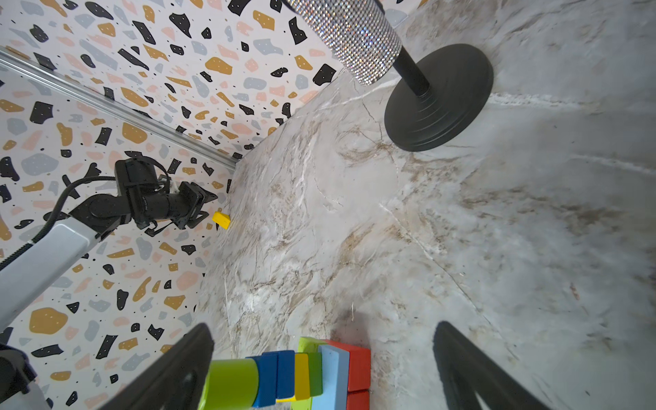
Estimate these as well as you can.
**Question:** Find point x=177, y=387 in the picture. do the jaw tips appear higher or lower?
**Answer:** In the picture, the jaw tips appear higher than point x=177, y=387.

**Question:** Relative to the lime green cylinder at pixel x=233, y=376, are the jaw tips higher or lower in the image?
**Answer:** The jaw tips are higher in the image.

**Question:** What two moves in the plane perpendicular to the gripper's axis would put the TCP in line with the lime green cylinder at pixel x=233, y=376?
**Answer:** Go 6.1cm to the left and 8.6cm down.

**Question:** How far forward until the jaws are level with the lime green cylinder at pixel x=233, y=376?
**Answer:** 3.1cm or so.

